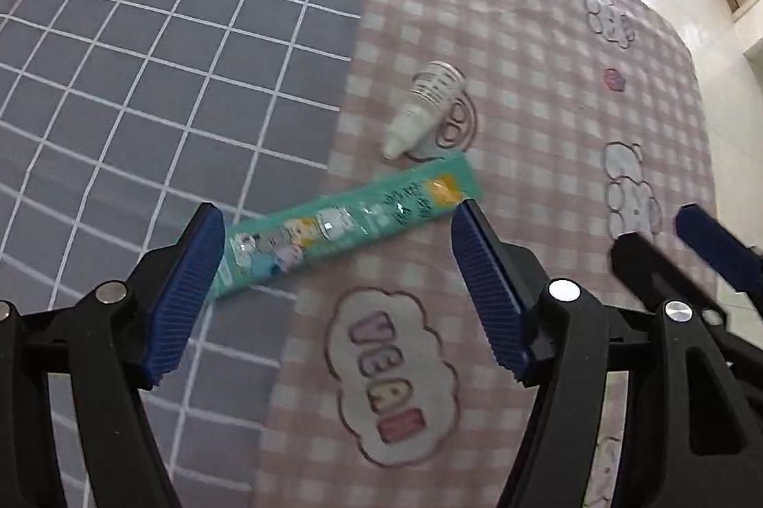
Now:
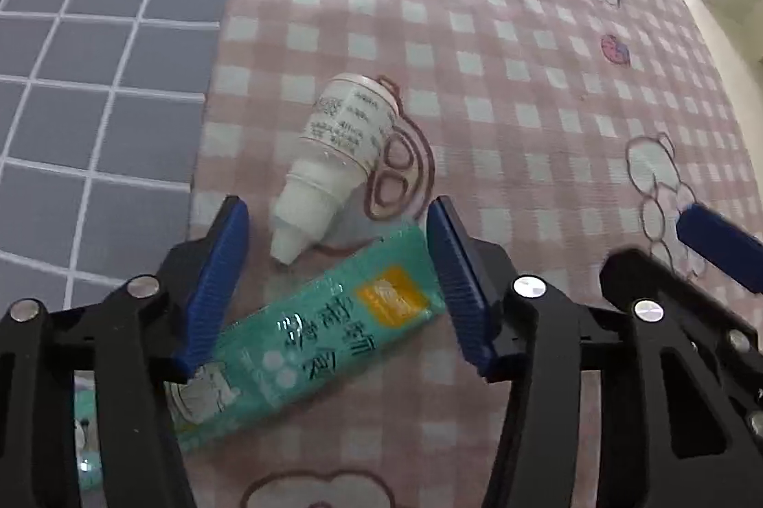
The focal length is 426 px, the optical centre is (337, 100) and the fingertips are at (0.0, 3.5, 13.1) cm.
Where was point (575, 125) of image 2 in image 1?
[571, 122]
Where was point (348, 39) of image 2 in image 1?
[437, 40]
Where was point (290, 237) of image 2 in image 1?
[395, 144]
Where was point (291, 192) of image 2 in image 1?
[401, 119]
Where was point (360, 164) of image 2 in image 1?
[440, 111]
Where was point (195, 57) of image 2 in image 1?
[343, 35]
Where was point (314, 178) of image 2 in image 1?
[415, 113]
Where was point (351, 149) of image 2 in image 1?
[437, 101]
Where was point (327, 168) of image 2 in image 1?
[422, 109]
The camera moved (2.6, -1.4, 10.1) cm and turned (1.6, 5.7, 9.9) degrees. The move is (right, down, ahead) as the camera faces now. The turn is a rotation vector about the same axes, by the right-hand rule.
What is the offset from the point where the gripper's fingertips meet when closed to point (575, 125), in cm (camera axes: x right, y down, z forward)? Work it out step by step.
In image 1: (571, 122)
Lens distortion: too large to triangulate
Depth by eye ≈ 17.0 cm
Right of the camera ≈ 10.8 cm
Down from the camera ≈ 1.1 cm
From the fingertips = (right, down, depth) - fingertips = (10.8, 1.1, 17.0) - (0.0, 3.5, 13.1) = (10.8, -2.4, 3.9) cm
If I closed now, would that point be between the fingertips? no
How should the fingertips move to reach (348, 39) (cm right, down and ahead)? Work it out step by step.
In image 1: (437, 40)
Lens distortion: too large to triangulate
Depth by eye ≈ 17.0 cm
Right of the camera = (x - centre x) * depth / focal length = (348 - 337) * 17.0 / 426 = 0.4 cm
Down from the camera = (y - centre y) * depth / focal length = (39 - 100) * 17.0 / 426 = -2.4 cm
From the fingertips = (right, down, depth) - fingertips = (0.4, -2.4, 17.0) - (0.0, 3.5, 13.1) = (0.4, -5.9, 3.9) cm
If I closed now, would that point be between the fingertips? no
